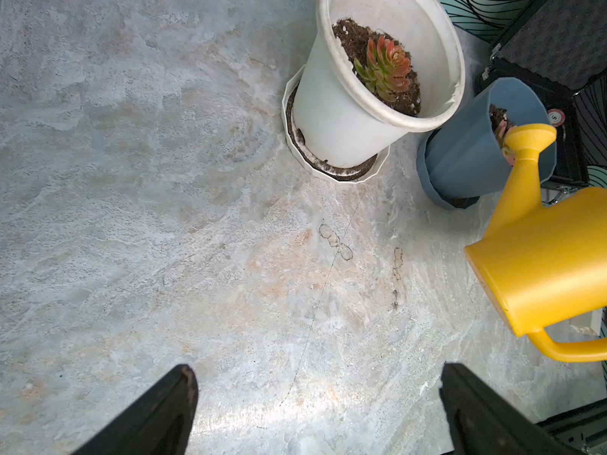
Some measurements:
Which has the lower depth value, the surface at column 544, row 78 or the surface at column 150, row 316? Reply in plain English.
The surface at column 150, row 316.
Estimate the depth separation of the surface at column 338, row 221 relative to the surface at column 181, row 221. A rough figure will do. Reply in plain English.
Looks like 0.06m.
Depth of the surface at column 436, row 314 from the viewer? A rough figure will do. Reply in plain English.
It's 0.37m away.
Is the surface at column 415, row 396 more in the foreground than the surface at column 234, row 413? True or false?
False
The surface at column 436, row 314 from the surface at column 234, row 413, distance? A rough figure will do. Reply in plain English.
That's roughly 0.30m.
